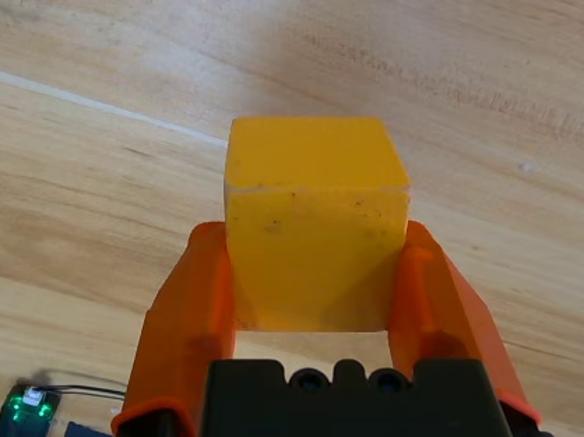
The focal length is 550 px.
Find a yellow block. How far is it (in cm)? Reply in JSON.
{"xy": [316, 184], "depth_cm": 12.1}
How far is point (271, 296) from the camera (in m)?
0.135
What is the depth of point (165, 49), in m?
0.187
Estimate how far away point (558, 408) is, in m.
0.268
